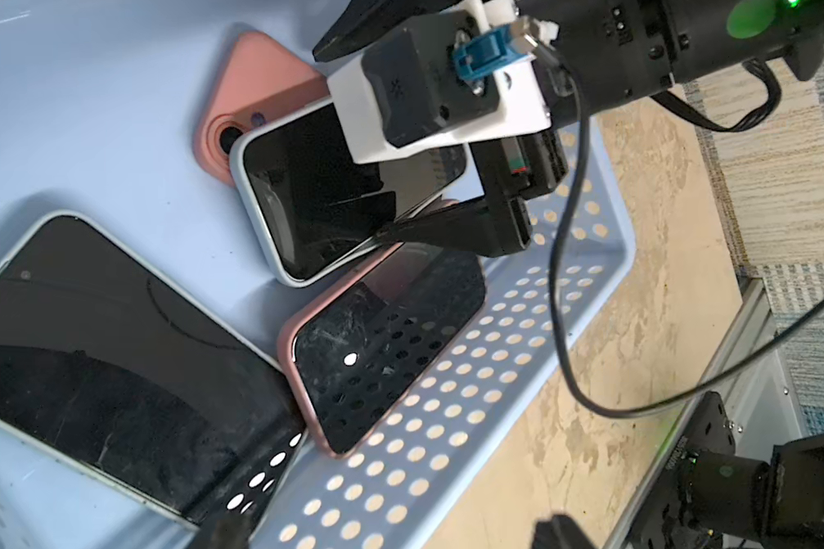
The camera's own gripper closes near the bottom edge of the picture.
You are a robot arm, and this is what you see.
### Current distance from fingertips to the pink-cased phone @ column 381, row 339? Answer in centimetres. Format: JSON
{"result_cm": 18.8}

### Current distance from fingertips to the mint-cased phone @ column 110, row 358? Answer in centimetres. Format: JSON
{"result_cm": 16.3}

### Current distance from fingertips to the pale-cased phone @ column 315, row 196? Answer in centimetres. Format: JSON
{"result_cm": 18.6}

